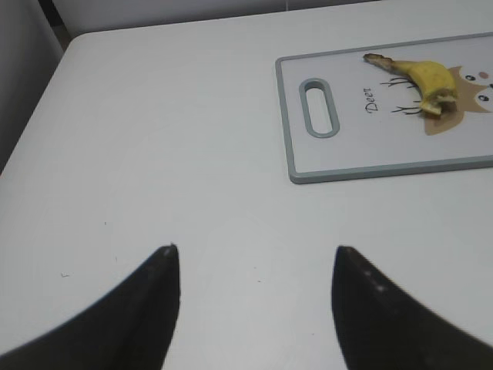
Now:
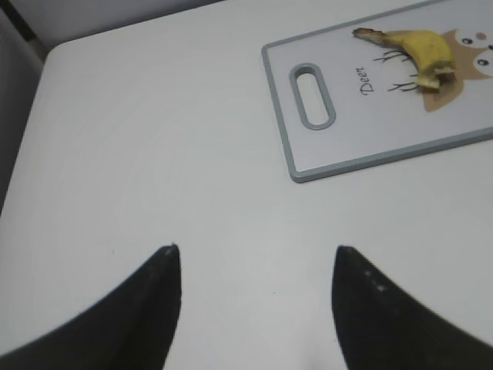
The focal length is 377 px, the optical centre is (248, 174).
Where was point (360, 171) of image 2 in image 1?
[357, 180]
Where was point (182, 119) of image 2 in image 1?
[191, 114]
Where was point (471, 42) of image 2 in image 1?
[473, 79]
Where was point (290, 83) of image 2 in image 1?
[299, 94]
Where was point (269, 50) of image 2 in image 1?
[282, 63]
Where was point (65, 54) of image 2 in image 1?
[86, 43]
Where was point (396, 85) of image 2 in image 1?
[399, 108]
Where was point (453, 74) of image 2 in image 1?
[454, 103]
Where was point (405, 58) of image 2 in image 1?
[410, 86]
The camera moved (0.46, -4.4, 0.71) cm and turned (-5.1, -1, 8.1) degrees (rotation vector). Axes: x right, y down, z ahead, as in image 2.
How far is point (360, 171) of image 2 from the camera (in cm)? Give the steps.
Same point in image 1: (357, 180)
Lens distortion: small
With the camera's turn undone = (357, 180) rotated by (5.1, 1, -8.1) degrees = (362, 130)
Shift in y = 130 - 171 = -41 px
Pixels from centre = 130 - 174 = -44 px
Depth = (focal length · move down - pixels from centre · move ahead) / shift = (377 · (-4.4) - (-44) · 0.71) / (-41) = (-1658.8 - (-31.24)) / (-41) = -1627.56 / (-41) = 39.7 cm
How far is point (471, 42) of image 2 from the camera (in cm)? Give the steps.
Same point in image 1: (473, 79)
Lens distortion: small
With the camera's turn undone = (473, 79) rotated by (5.1, 1, -8.1) degrees = (470, 8)
Shift in y = 8 - 42 = -34 px
Pixels from centre = 8 - 174 = -166 px
Depth = (focal length · move down - pixels from centre · move ahead) / shift = (377 · (-4.4) - (-166) · 0.71) / (-34) = (-1658.8 - (-117.86)) / (-34) = -1540.94 / (-34) = 45.3 cm
